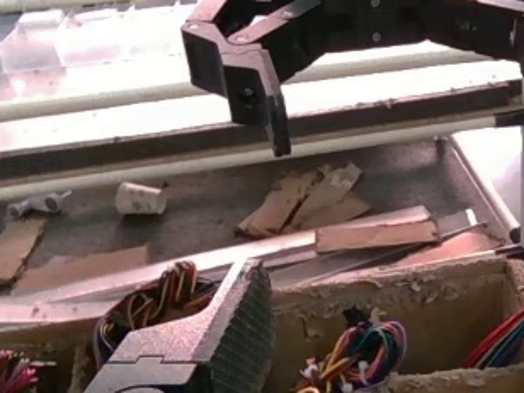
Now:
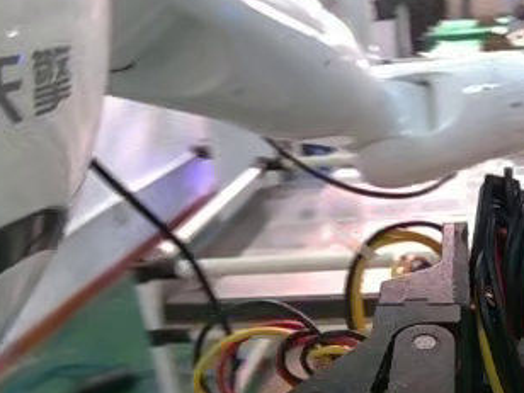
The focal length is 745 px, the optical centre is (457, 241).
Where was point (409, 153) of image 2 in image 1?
out of view
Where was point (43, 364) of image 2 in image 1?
out of view
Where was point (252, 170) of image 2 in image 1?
out of view
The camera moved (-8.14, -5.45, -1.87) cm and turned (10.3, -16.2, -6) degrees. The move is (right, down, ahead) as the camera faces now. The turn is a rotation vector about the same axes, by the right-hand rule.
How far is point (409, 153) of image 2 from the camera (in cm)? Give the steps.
Same point in image 1: out of view, so can't triangulate
Depth ~ 57.5 cm
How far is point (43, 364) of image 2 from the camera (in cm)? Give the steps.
Same point in image 1: out of view, so can't triangulate
Depth ~ 213.5 cm
